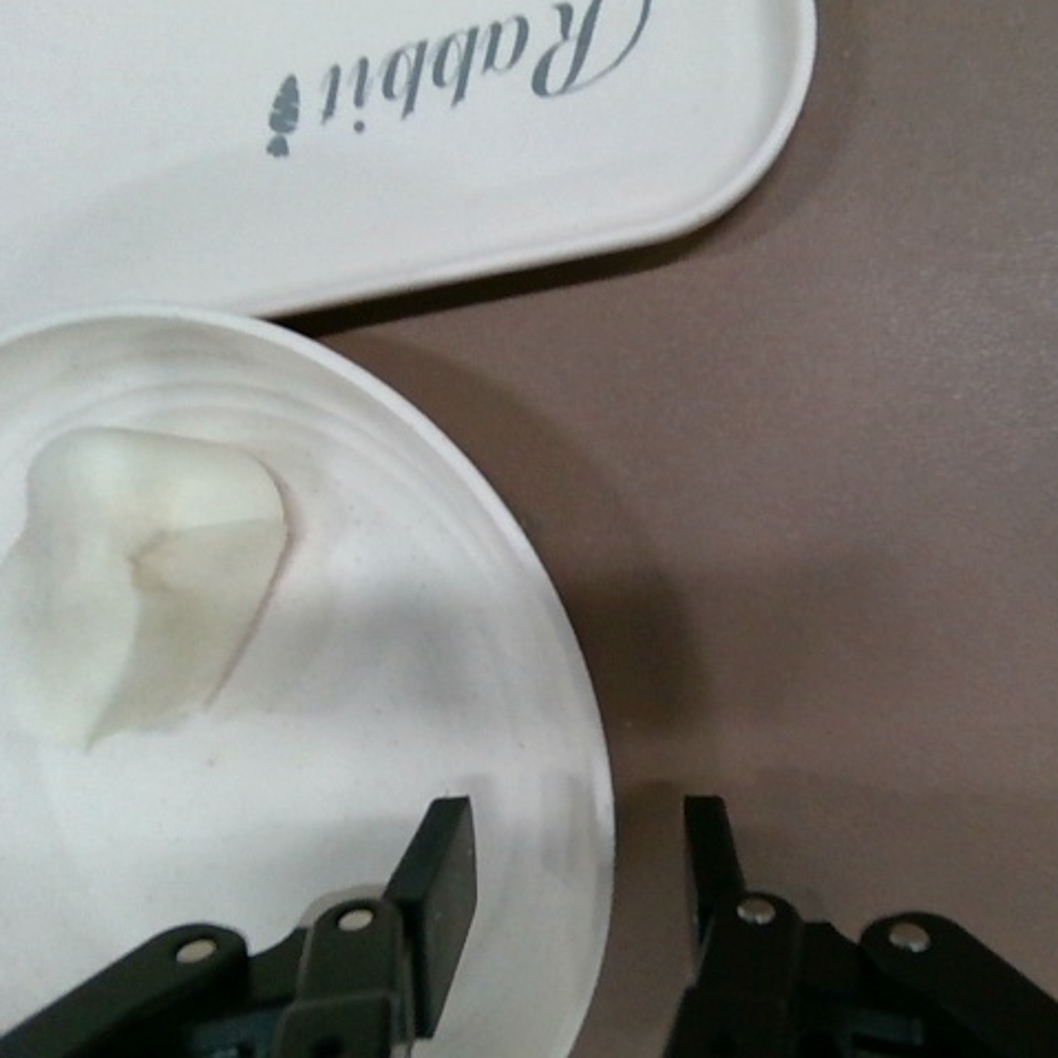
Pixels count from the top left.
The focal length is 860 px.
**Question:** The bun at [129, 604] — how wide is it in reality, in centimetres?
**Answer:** 5.8 cm

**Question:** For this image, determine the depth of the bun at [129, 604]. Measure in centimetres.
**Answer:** 17.7 cm

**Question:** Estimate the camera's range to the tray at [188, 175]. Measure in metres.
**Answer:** 0.189 m

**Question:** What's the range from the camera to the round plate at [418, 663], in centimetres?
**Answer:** 18.3 cm

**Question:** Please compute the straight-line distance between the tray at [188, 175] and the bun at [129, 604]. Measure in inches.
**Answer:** 3.8 in

